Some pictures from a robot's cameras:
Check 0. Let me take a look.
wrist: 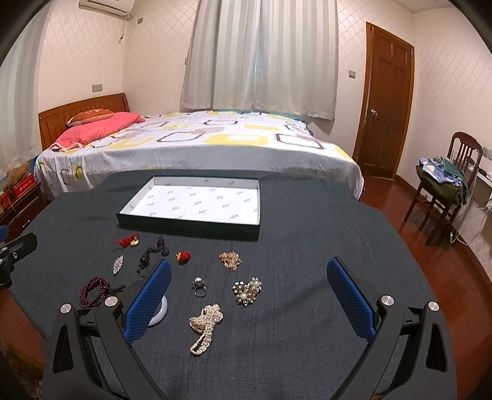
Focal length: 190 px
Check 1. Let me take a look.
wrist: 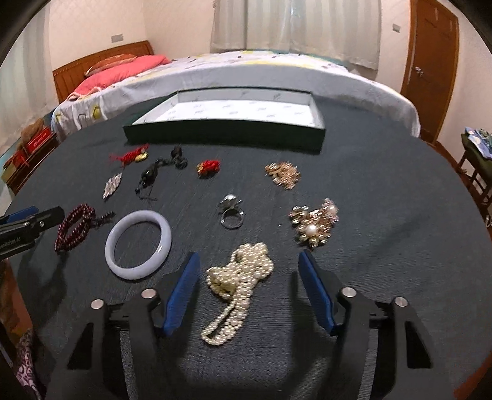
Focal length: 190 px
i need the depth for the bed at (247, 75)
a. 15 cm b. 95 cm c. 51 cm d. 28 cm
c

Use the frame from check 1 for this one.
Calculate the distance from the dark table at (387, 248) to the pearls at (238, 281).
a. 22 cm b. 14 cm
b

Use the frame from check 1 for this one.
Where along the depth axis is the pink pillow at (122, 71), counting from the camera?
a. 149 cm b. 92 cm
b

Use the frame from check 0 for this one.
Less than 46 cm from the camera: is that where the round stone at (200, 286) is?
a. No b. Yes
b

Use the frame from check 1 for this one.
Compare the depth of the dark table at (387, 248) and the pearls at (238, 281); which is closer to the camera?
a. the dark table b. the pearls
b

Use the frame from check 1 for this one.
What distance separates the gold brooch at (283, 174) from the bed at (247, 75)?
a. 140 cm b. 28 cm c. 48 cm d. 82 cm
c

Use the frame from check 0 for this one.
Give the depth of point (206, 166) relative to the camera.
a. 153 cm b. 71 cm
b

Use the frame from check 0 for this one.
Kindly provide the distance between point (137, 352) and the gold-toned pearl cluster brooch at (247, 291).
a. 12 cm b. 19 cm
b

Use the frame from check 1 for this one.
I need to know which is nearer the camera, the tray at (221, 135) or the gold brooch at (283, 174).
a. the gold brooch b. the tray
a

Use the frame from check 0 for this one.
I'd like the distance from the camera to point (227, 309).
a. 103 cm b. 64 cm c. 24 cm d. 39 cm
c

